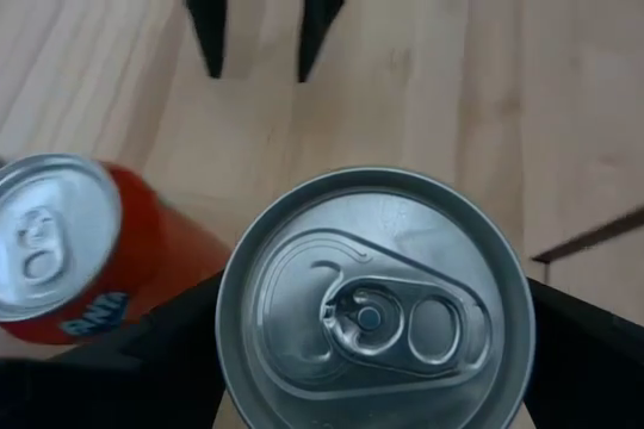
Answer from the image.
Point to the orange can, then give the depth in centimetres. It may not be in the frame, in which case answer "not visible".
(37, 243), 13.3 cm
